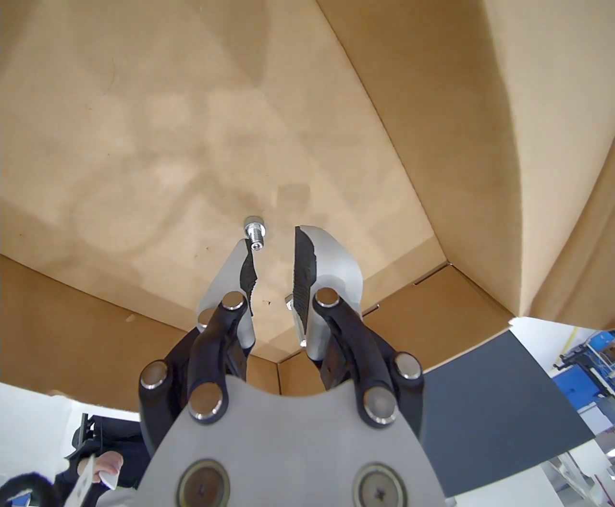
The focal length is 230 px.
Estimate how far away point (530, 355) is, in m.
0.61
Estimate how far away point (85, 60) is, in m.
0.08
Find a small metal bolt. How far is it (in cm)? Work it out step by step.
Location: (255, 224)
Opposite edges: (252, 215), (259, 249)
Size in pixels = √((259 − 252)² + (249 − 215)²) = 35 px
Physical size ≈ 2.1 cm
Distance from the camera = focal length × physical size ÷ size in pixels = 230 × 2.1 ÷ 35 = 13.8 cm
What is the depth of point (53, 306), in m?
0.13
